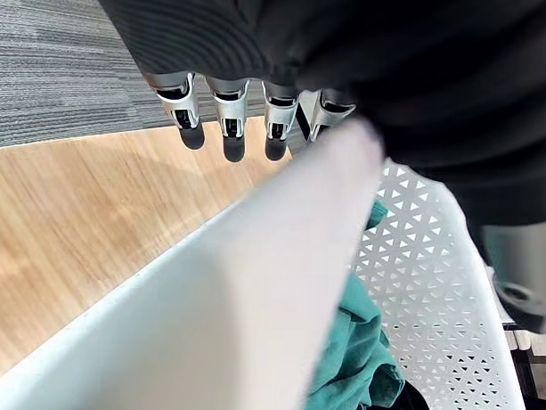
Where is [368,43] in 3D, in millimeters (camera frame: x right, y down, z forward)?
(17, -28, 47)

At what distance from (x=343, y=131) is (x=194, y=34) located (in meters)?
0.033

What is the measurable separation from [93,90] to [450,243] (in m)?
0.714

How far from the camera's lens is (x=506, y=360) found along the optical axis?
0.233 metres

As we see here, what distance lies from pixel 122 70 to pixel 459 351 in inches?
32.57

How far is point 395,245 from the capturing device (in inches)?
8.87

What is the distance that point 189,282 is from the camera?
0.057 metres

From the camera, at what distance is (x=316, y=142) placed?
61 mm

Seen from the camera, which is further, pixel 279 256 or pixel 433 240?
pixel 433 240

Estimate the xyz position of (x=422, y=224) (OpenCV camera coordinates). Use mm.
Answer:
(112, 14, 200)

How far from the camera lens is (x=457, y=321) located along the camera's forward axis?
0.229 meters

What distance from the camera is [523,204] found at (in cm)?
4.3

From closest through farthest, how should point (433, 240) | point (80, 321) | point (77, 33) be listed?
point (80, 321)
point (433, 240)
point (77, 33)

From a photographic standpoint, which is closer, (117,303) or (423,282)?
(117,303)

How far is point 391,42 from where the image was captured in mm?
49

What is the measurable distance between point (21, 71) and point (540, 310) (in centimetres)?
73.7

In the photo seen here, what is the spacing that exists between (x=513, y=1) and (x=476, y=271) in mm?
210

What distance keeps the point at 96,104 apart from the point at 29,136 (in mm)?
155

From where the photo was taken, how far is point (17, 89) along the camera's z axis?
0.492 meters

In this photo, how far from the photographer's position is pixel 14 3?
0.531 m

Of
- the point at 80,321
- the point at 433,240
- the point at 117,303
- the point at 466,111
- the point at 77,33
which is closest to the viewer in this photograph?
the point at 466,111

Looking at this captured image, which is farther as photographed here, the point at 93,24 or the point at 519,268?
the point at 93,24

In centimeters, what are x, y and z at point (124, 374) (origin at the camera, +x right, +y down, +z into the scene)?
(-2.7, 3.1, 4.9)
